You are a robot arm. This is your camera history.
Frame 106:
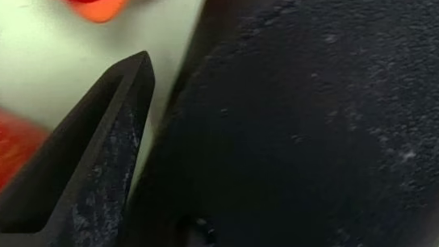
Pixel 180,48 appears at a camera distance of 0.134m.
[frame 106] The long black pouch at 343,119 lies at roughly 0.095m from the camera.
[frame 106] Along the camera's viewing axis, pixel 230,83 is 0.103m out.
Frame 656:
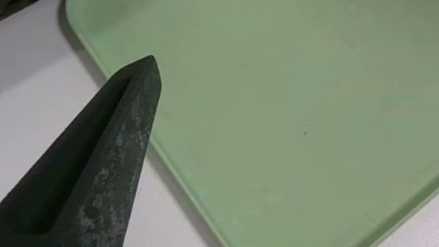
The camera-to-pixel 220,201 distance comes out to 0.340m.
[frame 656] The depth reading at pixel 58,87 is 0.366m.
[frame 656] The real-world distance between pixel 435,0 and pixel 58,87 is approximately 0.285m.
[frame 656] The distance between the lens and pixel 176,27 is 0.378m.
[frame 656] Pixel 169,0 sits 0.384m from the camera.
